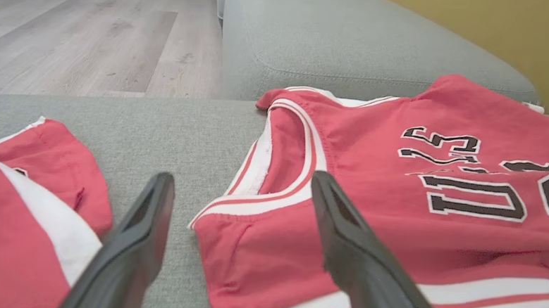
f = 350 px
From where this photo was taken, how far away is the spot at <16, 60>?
The distance from the camera to the spot at <16, 60> comes out to 1.204 m.
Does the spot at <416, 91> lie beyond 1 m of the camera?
no
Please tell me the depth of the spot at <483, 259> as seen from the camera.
The depth of the spot at <483, 259> is 0.181 m.
